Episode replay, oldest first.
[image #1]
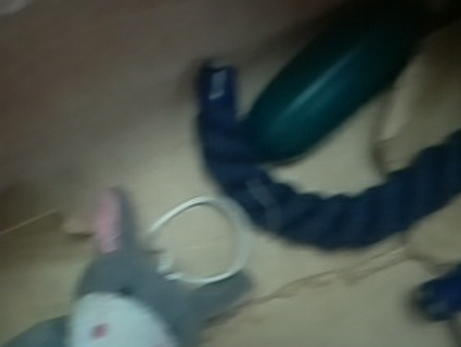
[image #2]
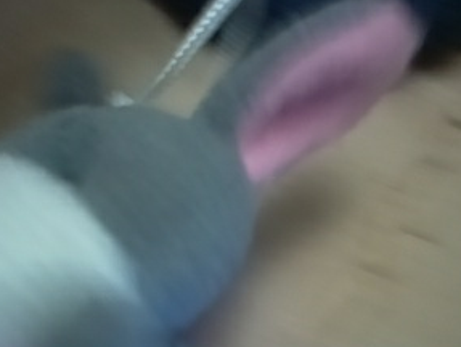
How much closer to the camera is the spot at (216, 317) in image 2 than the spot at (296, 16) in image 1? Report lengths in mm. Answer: 108mm.
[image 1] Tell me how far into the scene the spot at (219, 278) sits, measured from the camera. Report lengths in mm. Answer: 172mm.
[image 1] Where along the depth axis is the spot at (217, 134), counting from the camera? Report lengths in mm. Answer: 171mm.
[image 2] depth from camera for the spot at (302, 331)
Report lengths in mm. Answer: 77mm.
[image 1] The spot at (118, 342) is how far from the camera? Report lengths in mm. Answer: 127mm.
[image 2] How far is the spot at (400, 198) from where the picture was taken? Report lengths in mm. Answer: 89mm.
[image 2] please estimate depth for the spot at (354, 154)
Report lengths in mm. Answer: 91mm.
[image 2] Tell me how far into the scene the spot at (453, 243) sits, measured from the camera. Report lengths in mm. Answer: 86mm.
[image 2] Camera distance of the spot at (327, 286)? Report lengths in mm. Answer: 81mm.
